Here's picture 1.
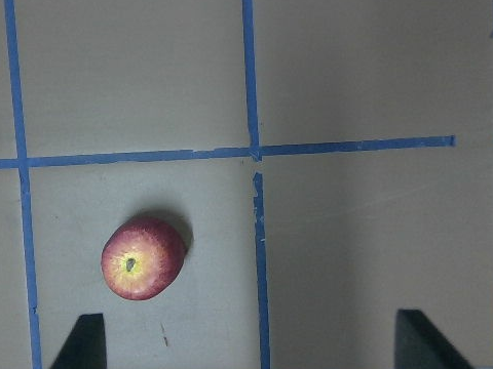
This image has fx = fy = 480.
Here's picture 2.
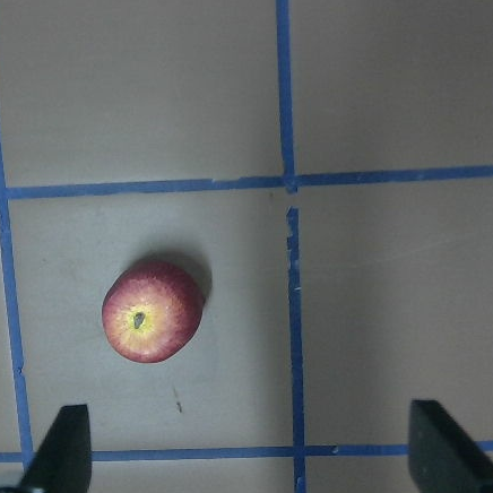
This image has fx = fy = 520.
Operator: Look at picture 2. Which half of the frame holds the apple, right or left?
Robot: left
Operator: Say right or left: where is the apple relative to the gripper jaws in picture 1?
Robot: left
